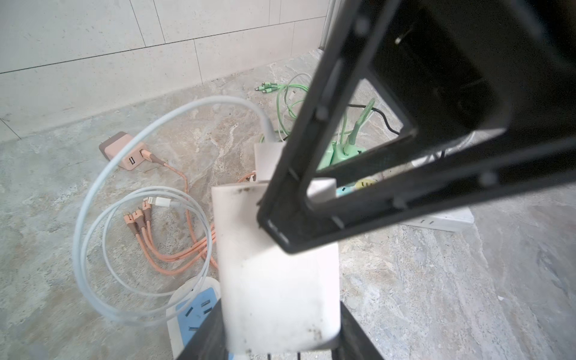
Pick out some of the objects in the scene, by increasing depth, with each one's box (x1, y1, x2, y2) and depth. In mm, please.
blue white power strip: [166, 277, 220, 359]; 173 mm
white charging cable: [72, 96, 277, 326]; 195 mm
orange charging cable: [124, 149, 255, 275]; 244 mm
pink charger: [99, 131, 147, 170]; 284 mm
green charging cable: [255, 82, 373, 144]; 475 mm

